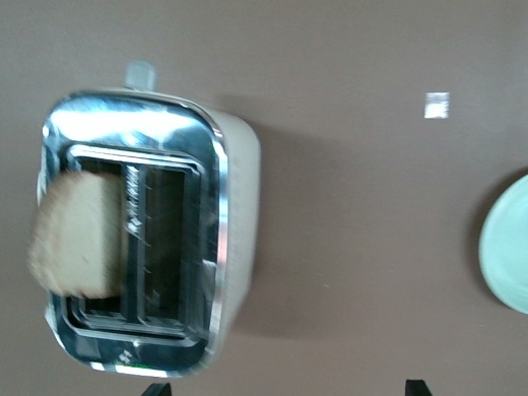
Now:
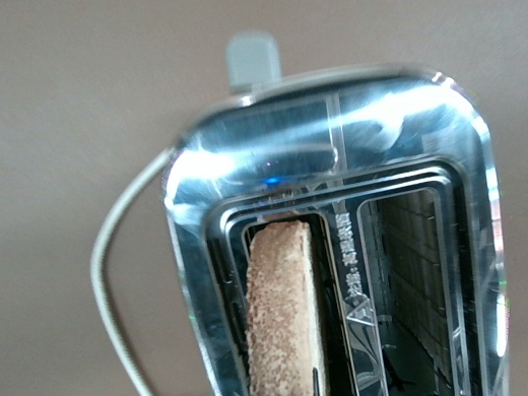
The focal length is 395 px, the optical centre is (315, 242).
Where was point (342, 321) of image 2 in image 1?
[123, 229]
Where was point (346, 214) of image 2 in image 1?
[136, 170]
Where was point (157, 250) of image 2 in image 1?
hidden
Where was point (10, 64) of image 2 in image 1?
[32, 23]
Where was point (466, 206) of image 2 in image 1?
[201, 188]
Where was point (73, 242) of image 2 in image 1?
[35, 148]
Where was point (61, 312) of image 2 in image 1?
[11, 192]
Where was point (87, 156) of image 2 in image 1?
[62, 97]
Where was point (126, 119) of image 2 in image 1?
[94, 82]
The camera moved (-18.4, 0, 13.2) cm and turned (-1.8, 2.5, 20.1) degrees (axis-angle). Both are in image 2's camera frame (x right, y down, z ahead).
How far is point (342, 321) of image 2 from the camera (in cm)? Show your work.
Same point in image 1: (123, 229)
Lens distortion: small
Without the rotation = (123, 229) rotated by (1.8, -2.5, -20.1) degrees = (107, 288)
Disparity in x = 107 − 342 = -235 px
Pixels from centre = 107 − 315 = -208 px
Depth = (focal length × move right − pixels from centre × move ahead) ÷ disparity = (395 × (-18.4) − (-208) × 13.2) ÷ (-235) = (-7268 − (-2745.6)) ÷ (-235) = -4522.4 ÷ (-235) = 19.2 cm
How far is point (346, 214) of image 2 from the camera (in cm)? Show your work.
Same point in image 1: (136, 170)
Lens distortion: small
Without the rotation = (136, 170) rotated by (1.8, -2.5, -20.1) degrees = (98, 226)
Disparity in x = 98 − 346 = -248 px
Pixels from centre = 98 − 315 = -217 px
Depth = (focal length × move right − pixels from centre × move ahead) ÷ disparity = (395 × (-18.4) − (-217) × 13.2) ÷ (-248) = (-7268 − (-2864.4)) ÷ (-248) = -4403.6 ÷ (-248) = 17.8 cm
